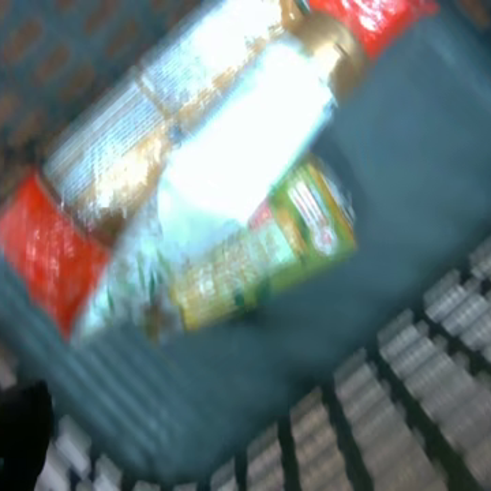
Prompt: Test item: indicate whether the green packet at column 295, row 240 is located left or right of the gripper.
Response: right

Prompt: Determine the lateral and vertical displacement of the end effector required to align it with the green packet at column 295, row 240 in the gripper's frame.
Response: 0.016 m to the right, 0.036 m down

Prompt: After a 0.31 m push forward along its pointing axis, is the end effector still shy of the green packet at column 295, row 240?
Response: no

